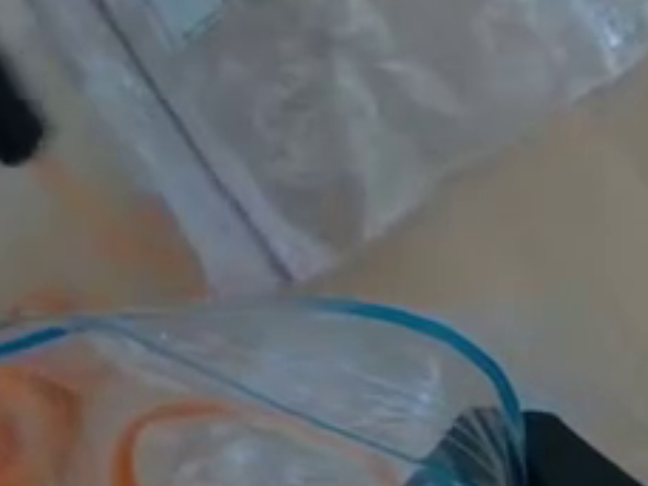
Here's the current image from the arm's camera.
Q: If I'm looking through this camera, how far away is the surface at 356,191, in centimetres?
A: Approximately 28.1 centimetres
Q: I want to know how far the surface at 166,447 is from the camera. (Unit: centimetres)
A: Approximately 27.1 centimetres
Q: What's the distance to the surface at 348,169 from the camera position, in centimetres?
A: Approximately 28.4 centimetres
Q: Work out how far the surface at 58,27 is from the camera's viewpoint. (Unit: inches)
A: Approximately 13.2 inches
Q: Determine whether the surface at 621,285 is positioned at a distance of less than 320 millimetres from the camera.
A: Yes
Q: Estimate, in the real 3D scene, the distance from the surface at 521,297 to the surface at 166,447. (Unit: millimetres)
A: Approximately 112 millimetres
